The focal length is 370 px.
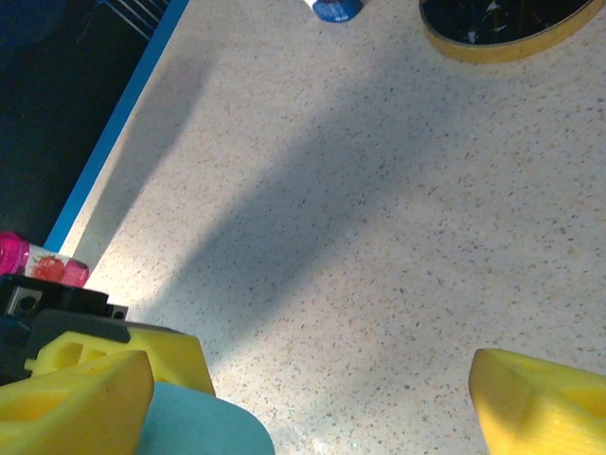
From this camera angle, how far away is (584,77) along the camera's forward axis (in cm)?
28.6

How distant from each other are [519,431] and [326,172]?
12.74 inches

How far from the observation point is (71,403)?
66mm

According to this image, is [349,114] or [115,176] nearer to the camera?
[349,114]

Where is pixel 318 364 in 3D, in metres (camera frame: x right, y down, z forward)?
(0.012, 0.116, 0.324)

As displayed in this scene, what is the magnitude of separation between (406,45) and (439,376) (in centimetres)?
31.6

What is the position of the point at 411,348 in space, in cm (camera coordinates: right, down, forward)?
(8.4, 9.2, 29.1)

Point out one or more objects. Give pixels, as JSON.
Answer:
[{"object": "teal case", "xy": [198, 427]}]

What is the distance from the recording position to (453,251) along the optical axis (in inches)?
11.69

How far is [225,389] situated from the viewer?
362mm

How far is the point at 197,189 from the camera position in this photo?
46.9cm

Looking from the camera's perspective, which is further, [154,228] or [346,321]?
[154,228]

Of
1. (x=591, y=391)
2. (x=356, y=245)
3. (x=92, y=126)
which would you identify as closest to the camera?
(x=591, y=391)

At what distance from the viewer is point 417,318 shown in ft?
0.969

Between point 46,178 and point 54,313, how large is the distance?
0.590 metres

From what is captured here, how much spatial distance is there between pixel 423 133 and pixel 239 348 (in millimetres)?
272

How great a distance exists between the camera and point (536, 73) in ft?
1.001

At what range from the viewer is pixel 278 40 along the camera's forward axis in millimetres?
476
